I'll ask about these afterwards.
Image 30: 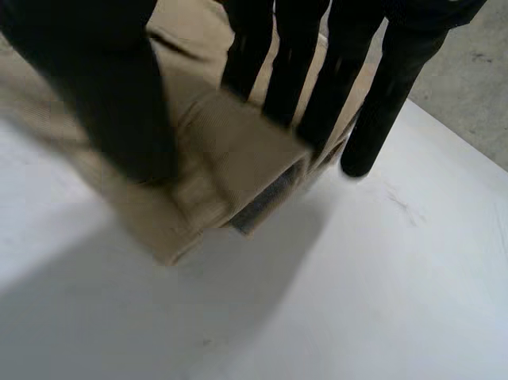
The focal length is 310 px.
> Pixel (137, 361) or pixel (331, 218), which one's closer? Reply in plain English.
Of pixel (331, 218) and pixel (137, 361), nearest the camera position is pixel (137, 361).
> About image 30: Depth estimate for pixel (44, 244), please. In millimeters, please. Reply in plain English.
The distance between the lens and pixel (44, 244) is 106 millimetres.
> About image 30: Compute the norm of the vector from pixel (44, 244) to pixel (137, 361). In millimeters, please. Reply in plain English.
The distance of pixel (44, 244) from pixel (137, 361) is about 51 millimetres.
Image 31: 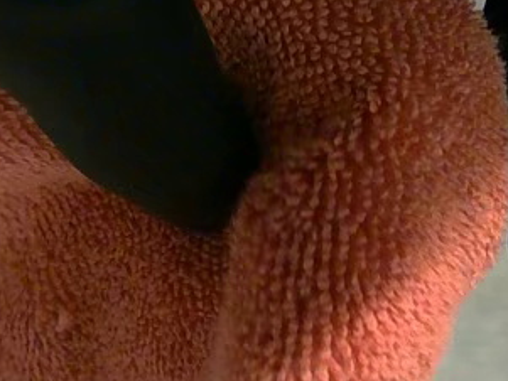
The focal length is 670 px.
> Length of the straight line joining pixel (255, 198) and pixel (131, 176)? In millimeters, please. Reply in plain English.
Pixel (255, 198) and pixel (131, 176) sit about 17 millimetres from each other.
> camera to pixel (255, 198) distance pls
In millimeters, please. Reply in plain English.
The camera depth at pixel (255, 198) is 92 millimetres.
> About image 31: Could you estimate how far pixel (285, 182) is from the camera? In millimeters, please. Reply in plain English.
The range from the camera to pixel (285, 182) is 90 millimetres.
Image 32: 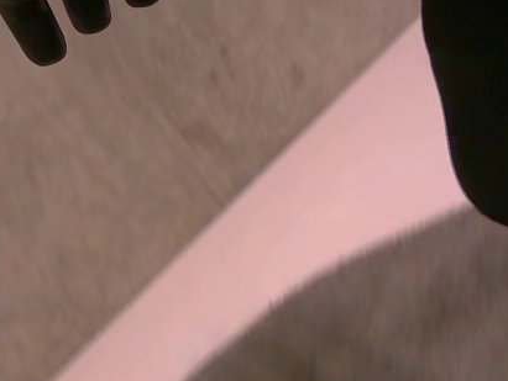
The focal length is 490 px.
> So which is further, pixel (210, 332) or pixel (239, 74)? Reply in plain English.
Out of pixel (210, 332) and pixel (239, 74), the one further from the camera is pixel (239, 74).
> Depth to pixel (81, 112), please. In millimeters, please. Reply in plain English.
Pixel (81, 112) has a depth from the camera of 581 millimetres.
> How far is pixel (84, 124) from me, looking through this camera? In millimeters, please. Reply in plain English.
The distance between the camera and pixel (84, 124) comes out to 584 millimetres.
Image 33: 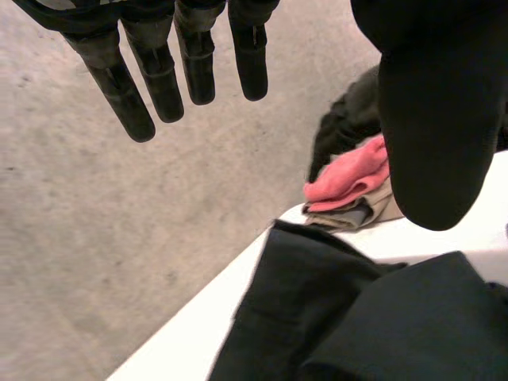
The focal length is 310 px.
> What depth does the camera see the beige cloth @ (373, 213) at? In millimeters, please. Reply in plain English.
Looking through the camera, the beige cloth @ (373, 213) is about 563 millimetres away.
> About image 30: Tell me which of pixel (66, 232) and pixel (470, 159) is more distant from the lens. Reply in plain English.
Comparing pixel (66, 232) with pixel (470, 159), the object at greater depth is pixel (470, 159).
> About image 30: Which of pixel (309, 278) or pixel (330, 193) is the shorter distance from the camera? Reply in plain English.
Of pixel (309, 278) and pixel (330, 193), the shallower in depth is pixel (309, 278).
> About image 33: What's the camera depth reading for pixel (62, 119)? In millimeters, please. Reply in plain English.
Pixel (62, 119) has a depth from the camera of 637 millimetres.
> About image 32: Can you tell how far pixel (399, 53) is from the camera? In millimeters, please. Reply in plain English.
Pixel (399, 53) is at a depth of 740 millimetres.
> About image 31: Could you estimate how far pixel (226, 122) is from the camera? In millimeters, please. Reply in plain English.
Looking through the camera, pixel (226, 122) is about 86 millimetres away.
